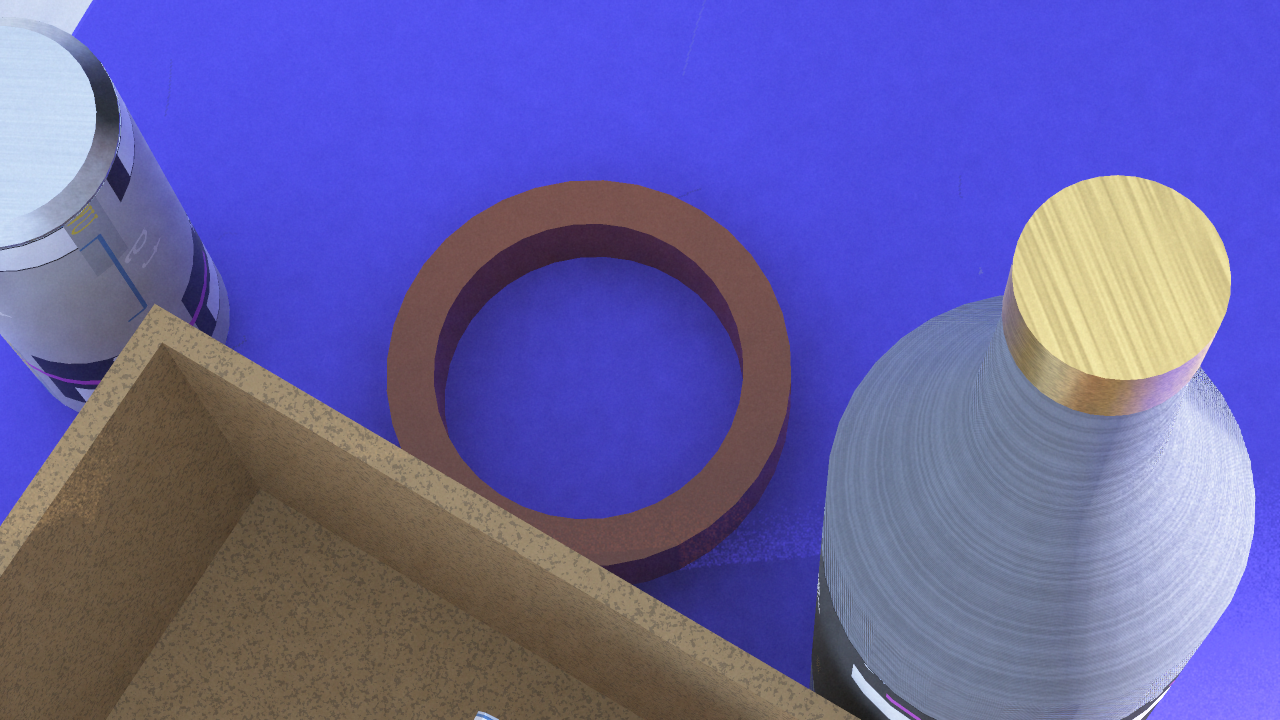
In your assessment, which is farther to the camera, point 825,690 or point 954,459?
point 825,690

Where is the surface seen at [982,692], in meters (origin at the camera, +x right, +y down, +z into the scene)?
(0.060, 0.058, 0.473)

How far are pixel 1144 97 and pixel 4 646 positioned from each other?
0.323m

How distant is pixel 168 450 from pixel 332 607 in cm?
8.1

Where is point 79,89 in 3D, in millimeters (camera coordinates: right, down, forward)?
(-118, -57, 573)

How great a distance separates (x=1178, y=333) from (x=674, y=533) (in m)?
0.291

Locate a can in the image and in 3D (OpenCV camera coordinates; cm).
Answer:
[85,219], at (-11.7, -3.0, 57.4)

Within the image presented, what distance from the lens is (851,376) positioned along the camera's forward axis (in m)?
0.687

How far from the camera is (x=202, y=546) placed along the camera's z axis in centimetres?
66.3

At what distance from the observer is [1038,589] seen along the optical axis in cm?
44.7

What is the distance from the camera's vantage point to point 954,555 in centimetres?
45.1

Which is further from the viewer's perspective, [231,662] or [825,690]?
[231,662]

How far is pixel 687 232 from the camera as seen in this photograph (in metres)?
0.675

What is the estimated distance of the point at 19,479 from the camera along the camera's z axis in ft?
2.256

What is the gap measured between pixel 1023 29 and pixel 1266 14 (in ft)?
0.209

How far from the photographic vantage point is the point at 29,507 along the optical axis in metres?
0.560

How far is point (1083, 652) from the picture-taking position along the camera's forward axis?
460 mm
